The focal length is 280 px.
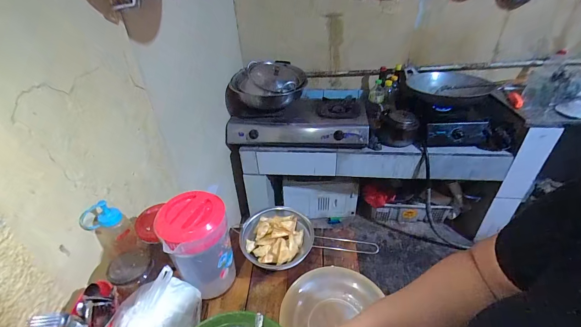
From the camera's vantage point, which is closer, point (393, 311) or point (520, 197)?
point (393, 311)

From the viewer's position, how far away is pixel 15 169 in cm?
48.0

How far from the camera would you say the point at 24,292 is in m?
0.487

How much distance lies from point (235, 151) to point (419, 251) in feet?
3.895

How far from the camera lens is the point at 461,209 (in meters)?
1.767

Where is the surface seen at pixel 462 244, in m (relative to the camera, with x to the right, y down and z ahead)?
(1.028, 0.486, 1.698)

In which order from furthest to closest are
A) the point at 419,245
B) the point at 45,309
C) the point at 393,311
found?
the point at 419,245 → the point at 45,309 → the point at 393,311

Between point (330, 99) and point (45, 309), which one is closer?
point (45, 309)

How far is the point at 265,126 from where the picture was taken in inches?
58.52

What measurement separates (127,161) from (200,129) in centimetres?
84.2

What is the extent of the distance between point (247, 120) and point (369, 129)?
0.625m

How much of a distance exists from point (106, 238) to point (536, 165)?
72.45 inches

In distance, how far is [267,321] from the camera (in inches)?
20.56

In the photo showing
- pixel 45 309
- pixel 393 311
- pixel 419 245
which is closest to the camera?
pixel 393 311

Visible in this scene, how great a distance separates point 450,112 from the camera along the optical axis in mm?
1531

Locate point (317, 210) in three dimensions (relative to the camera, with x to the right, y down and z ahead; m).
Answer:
(0.172, 0.299, 1.825)

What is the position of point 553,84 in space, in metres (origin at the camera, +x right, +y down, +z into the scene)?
(1.391, -0.415, 1.503)

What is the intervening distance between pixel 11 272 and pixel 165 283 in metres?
0.248

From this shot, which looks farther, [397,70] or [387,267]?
[397,70]

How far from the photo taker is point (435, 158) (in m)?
1.457

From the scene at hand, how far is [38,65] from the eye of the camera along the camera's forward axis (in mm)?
520

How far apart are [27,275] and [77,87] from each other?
0.375 metres

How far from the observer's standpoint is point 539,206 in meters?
1.766
